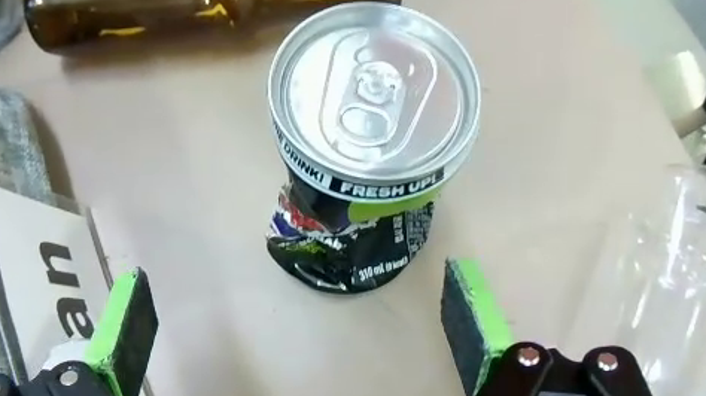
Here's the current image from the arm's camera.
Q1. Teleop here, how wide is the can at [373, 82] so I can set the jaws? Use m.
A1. 0.047 meters

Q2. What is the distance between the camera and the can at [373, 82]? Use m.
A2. 0.134 meters

